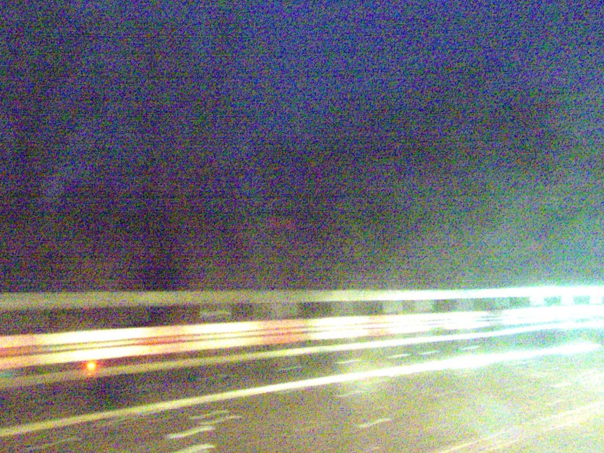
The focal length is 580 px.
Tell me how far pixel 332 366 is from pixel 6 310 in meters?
5.00

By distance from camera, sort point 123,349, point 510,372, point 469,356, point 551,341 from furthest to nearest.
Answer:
point 551,341 → point 469,356 → point 510,372 → point 123,349

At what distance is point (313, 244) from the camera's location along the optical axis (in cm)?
3084

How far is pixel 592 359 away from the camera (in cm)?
1109

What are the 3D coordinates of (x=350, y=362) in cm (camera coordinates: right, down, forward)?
(73, 204, 915)

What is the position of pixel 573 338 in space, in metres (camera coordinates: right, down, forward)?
(5.64, 2.33, 13.35)

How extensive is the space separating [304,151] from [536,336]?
58.3ft

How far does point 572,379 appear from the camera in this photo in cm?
886

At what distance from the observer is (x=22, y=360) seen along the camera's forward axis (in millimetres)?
5259

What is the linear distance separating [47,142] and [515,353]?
12.8 meters

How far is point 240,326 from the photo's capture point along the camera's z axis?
744 centimetres

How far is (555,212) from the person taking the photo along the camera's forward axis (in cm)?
3085

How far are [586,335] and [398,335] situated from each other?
209 inches

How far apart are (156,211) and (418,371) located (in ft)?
77.7

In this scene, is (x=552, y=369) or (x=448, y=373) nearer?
(x=448, y=373)

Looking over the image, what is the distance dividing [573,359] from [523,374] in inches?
97.8

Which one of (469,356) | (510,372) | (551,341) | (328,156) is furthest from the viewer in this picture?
(328,156)

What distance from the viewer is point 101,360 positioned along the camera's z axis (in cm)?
591

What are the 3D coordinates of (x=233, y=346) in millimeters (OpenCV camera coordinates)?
(-878, 1490, 7332)

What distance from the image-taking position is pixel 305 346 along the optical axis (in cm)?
873

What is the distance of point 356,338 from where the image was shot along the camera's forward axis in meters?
11.1

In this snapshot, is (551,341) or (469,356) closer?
(469,356)

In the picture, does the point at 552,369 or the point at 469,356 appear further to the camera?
the point at 469,356
